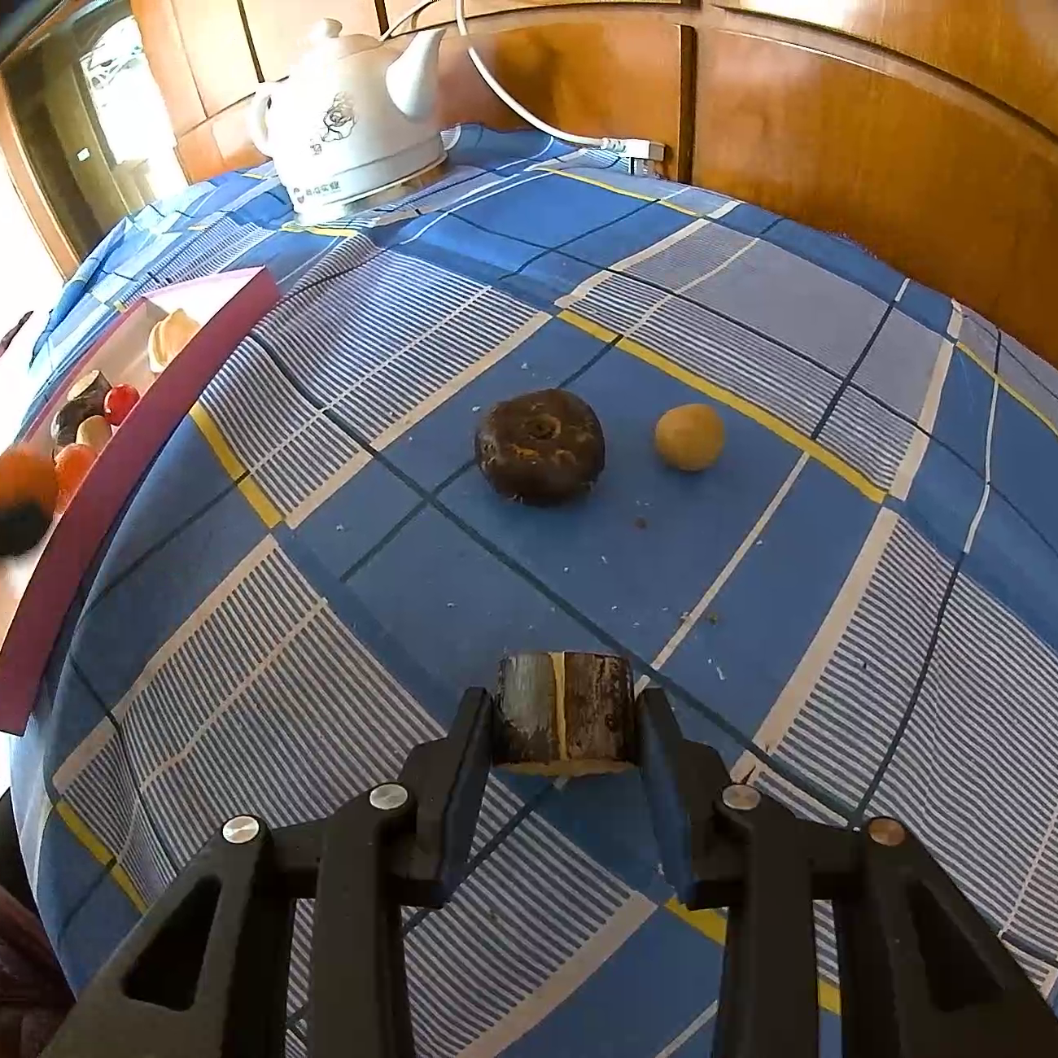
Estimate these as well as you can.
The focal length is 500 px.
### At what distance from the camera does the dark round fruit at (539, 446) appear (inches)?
around 6.0 in

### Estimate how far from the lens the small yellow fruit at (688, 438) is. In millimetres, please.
around 163 mm

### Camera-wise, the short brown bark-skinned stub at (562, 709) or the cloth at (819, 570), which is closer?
the short brown bark-skinned stub

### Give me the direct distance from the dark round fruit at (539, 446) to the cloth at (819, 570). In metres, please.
around 0.101 m

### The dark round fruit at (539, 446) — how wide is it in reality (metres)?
around 0.042 m

